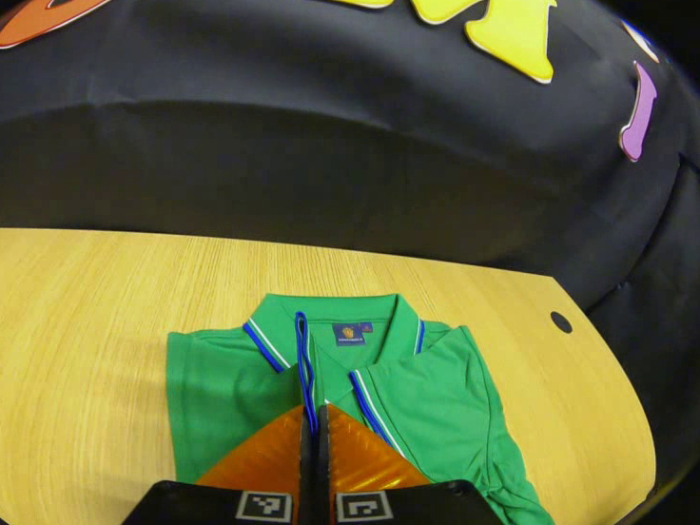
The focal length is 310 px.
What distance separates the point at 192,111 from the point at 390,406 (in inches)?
12.78

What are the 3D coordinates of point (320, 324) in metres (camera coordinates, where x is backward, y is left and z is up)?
(-0.254, 0.025, -0.060)

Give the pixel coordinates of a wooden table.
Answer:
(48, 369)

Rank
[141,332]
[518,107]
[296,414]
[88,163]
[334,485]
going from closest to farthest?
[334,485]
[296,414]
[141,332]
[88,163]
[518,107]

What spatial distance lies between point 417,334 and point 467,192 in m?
0.21

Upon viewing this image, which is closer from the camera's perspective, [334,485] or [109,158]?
[334,485]

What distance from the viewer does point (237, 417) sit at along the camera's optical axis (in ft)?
0.53

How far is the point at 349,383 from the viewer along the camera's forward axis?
21.0cm

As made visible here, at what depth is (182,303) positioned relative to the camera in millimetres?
230

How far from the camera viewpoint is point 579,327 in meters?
0.41

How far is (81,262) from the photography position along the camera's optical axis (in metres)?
0.22

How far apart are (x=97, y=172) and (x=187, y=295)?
0.611 feet

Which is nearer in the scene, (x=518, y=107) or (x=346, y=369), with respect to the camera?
(x=346, y=369)

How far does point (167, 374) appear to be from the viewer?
0.544 ft

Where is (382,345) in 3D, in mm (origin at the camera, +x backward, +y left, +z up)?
(-252, -29, -81)

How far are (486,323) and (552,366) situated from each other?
0.11 metres

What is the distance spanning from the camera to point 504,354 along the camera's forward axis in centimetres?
29.5

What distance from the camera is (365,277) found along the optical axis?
0.34 m
